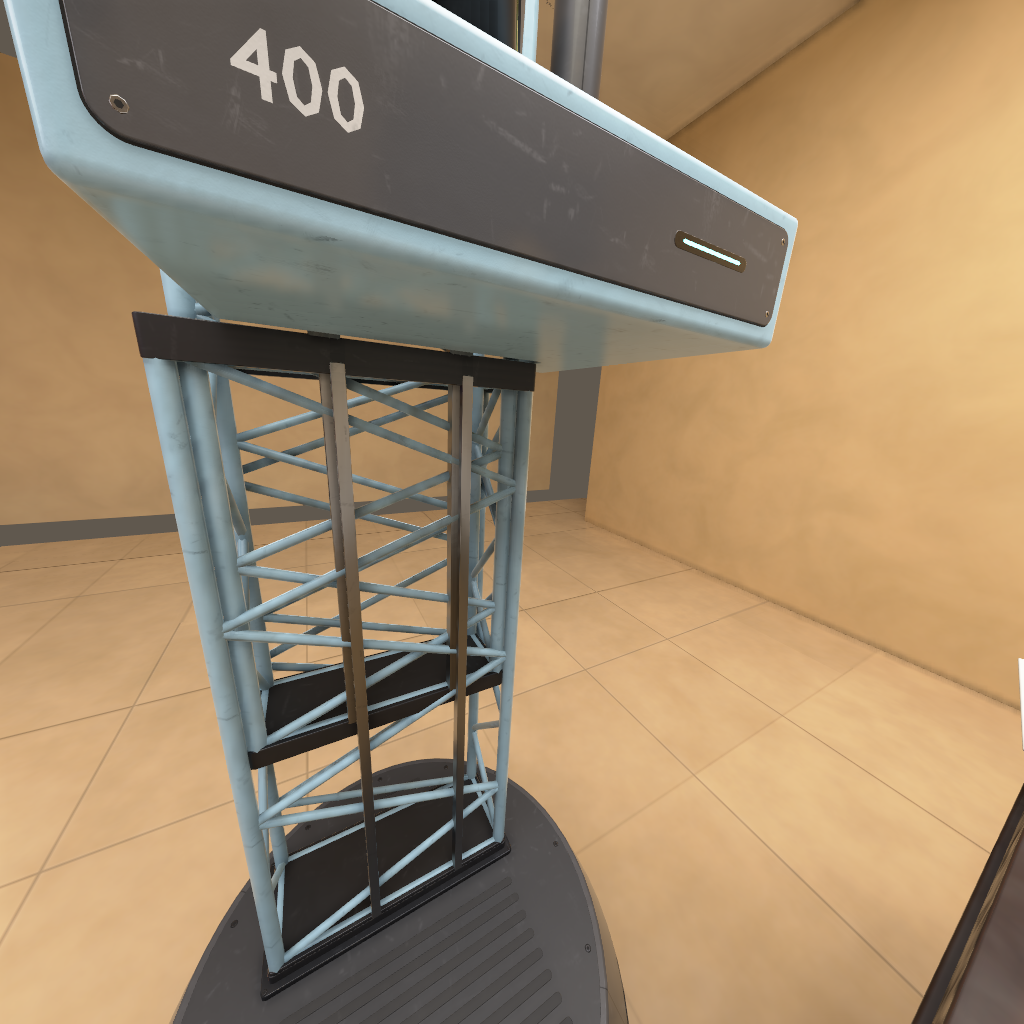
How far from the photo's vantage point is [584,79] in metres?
0.35

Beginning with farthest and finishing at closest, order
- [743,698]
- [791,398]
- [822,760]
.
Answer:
[791,398] > [743,698] > [822,760]

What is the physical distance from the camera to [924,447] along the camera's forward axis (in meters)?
1.55

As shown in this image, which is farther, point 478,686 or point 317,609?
point 317,609

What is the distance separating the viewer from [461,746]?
0.49 metres

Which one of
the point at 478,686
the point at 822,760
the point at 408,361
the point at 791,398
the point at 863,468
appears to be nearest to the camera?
the point at 408,361

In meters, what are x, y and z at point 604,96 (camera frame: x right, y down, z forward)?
(0.555, -2.492, 2.165)

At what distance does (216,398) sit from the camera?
32.0 cm

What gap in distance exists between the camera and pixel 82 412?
2693 mm

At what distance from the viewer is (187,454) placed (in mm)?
282

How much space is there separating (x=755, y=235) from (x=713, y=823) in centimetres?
127.7

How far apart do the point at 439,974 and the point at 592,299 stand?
77.2cm

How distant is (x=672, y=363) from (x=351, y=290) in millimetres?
2857

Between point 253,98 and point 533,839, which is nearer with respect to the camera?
point 253,98

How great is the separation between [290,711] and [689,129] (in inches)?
141.48

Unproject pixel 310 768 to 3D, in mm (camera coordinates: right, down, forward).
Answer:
(-573, 729, 1026)

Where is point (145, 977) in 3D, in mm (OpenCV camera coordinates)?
(-654, 831, 645)

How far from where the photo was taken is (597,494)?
3378 mm

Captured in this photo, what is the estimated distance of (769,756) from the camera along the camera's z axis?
3.749 ft

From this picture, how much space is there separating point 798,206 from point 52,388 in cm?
488.5

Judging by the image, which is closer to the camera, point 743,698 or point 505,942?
point 505,942

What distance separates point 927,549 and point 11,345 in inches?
214.29

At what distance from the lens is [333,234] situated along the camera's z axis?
125 millimetres
